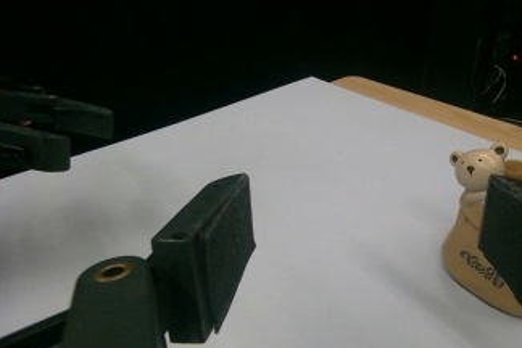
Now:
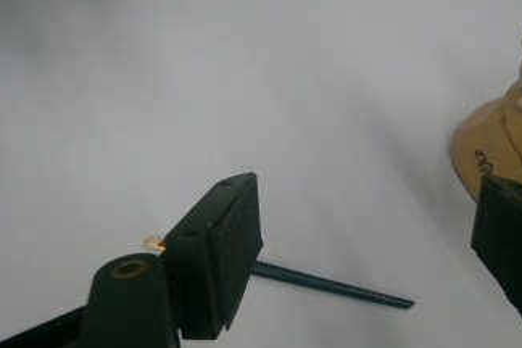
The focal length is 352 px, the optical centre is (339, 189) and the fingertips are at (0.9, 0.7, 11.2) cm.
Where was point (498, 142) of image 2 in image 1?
[471, 235]
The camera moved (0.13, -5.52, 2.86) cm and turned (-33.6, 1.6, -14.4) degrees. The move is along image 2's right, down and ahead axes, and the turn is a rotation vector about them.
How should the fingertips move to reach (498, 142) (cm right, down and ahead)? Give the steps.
In image 1: (471, 235)
Lens distortion: small
With the camera's turn undone = (471, 235) rotated by (33.6, -1.6, 14.4) degrees = (480, 54)
Disparity in y = 54 - 142 = -88 px
Pixels from centre = 54 - 189 = -135 px
Depth = (focal length × move down - pixels from centre × move ahead) / disparity = (352 × (-5.52) - (-135) × 2.86) / (-88) = (-1943.04 - (-386.1)) / (-88) = -1556.94 / (-88) = 17.7 cm
Right of the camera = (x - centre x) × depth / focal length = (498 - 339) × 17.7 / 352 = 8.0 cm
Down from the camera = (y - centre y) × depth / focal length = (142 - 189) × 17.7 / 352 = -2.4 cm
From the fingertips = (right, down, depth) - fingertips = (8.0, -2.4, 17.7) - (0.9, 0.7, 11.2) = (7.1, -3.1, 6.5) cm
Between the fingers? no
